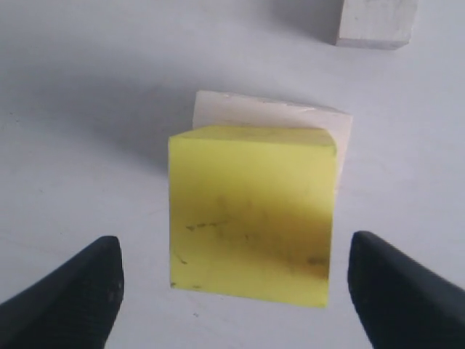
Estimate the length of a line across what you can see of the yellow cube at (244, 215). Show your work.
True size ≈ 5.9 cm
Edge pixels: (170, 213), (332, 218)
Size in the image = √((332 − 170)² + (218 − 213)²) = 162 px
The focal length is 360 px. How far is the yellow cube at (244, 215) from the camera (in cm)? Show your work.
Distance = focal length × true size / size in the image = 360 × 5.9 / 162 = 13.1 cm
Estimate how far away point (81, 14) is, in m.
0.285
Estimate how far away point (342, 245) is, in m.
0.265
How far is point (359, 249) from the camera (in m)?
0.110
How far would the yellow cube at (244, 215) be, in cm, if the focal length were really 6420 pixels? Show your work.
Distance = focal length × true size / size in the image = 6420 × 5.9 / 162 = 233.8 cm
